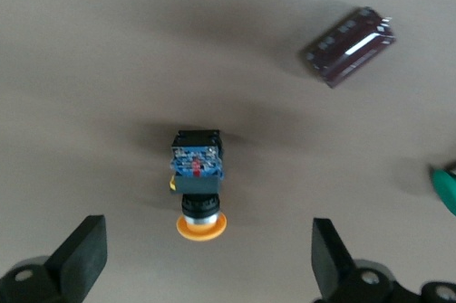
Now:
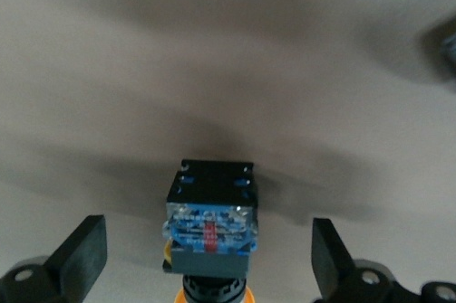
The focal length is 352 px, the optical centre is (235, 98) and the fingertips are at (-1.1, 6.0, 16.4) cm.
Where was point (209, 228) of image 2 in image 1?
[195, 161]
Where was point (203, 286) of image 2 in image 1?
[193, 201]
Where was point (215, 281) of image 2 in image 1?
[200, 197]
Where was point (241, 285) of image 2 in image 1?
[216, 202]
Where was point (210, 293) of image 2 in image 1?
[198, 205]
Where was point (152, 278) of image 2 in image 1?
[162, 215]
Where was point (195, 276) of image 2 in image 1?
[188, 194]
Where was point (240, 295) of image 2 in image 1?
[216, 208]
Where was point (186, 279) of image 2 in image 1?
[183, 199]
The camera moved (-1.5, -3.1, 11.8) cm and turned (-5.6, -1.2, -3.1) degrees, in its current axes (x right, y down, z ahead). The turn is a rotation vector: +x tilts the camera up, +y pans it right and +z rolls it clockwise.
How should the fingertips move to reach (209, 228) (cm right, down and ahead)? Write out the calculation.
Match in image 1: (195, 161)
Lens distortion: small
With the camera's turn undone = (195, 161) rotated by (5.6, 1.2, 3.1) degrees = (201, 124)
Parallax in y = 124 - 228 = -104 px
Pixels from centre = 124 - 98 = 26 px
Depth = (focal length * move down - pixels from centre * move ahead) / parallax = (352 * (-3.1) - 26 * 11.8) / (-104) = (-1091.2 - 306.8) / (-104) = -1398 / (-104) = 13.4 cm
Right of the camera = (x - centre x) * depth / focal length = (209 - 235) * 13.4 / 352 = -1.0 cm
Down from the camera = (y - centre y) * depth / focal length = (228 - 98) * 13.4 / 352 = 4.9 cm
From the fingertips = (right, down, depth) - fingertips = (-1.0, 4.9, 13.4) - (-1.1, 6.0, 16.4) = (0.1, -1.1, -3.0) cm
Between the fingers? maybe
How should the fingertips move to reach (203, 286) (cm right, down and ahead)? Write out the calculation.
Match in image 1: (193, 201)
Lens distortion: small
With the camera's turn undone = (193, 201) rotated by (5.6, 1.2, 3.1) degrees = (197, 162)
Parallax in y = 162 - 286 = -124 px
Pixels from centre = 162 - 98 = 64 px
Depth = (focal length * move down - pixels from centre * move ahead) / parallax = (352 * (-3.1) - 64 * 11.8) / (-124) = (-1091.2 - 755.2) / (-124) = -1846.4 / (-124) = 14.9 cm
Right of the camera = (x - centre x) * depth / focal length = (203 - 235) * 14.9 / 352 = -1.4 cm
Down from the camera = (y - centre y) * depth / focal length = (286 - 98) * 14.9 / 352 = 8.0 cm
From the fingertips = (right, down, depth) - fingertips = (-1.4, 8.0, 14.9) - (-1.1, 6.0, 16.4) = (-0.3, 2.0, -1.5) cm
Between the fingers? no
